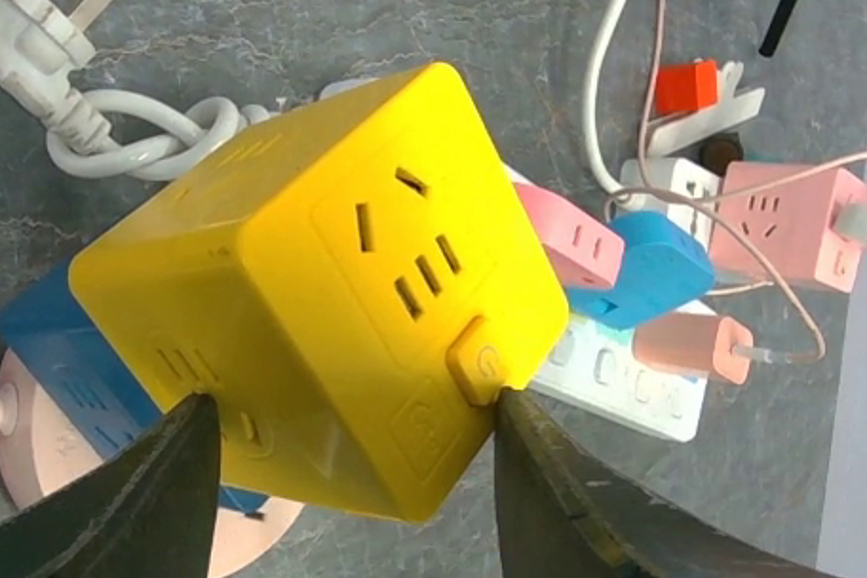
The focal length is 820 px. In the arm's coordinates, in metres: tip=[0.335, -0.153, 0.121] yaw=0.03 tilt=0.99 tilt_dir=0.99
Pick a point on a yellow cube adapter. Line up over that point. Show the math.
Yellow cube adapter: pixel (322, 288)
Going straight down, the gripper lands at: (349, 413)
Error right in the image ≈ -0.019 m
Error up in the image ≈ 0.026 m
Image right, in the arm's axes = (cos(yaw), sin(yaw)) = (cos(0.03), sin(0.03)) = (1.000, 0.030)
Image up, in the arm's axes = (-sin(yaw), cos(yaw)) = (-0.030, 1.000)
Move = error right × image right + error up × image up = -0.019 × (1.000, 0.030) + 0.026 × (-0.030, 1.000) = (-0.020, 0.025) m
New position = tip + move = (0.335, -0.153) + (-0.020, 0.025) = (0.315, -0.128) m
Length of the move = √((-0.020)² + 0.025²) = 0.032 m
Lined up to begin with (within 0.02 m)? 0.032 ≥ 0.02, so no
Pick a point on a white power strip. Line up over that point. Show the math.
White power strip: pixel (592, 375)
Going straight down, the gripper lands at: (349, 413)
Error right in the image ≈ 0.240 m
Error up in the image ≈ -0.044 m (measured parallel to the ground, though from here the point appears above the landing spot)
Image right, in the arm's axes = (cos(yaw), sin(yaw)) = (cos(0.03), sin(0.03)) = (1.000, 0.030)
Image up, in the arm's axes = (-sin(yaw), cos(yaw)) = (-0.030, 1.000)
Move = error right × image right + error up × image up = 0.240 × (1.000, 0.030) + (-0.044) × (-0.030, 1.000) = (0.241, -0.037) m
New position = tip + move = (0.335, -0.153) + (0.241, -0.037) = (0.576, -0.190) m
Length of the move = √(0.241² + (-0.037)²) = 0.244 m
Lined up to begin with (within 0.02 m)? 0.244 ≥ 0.02, so no
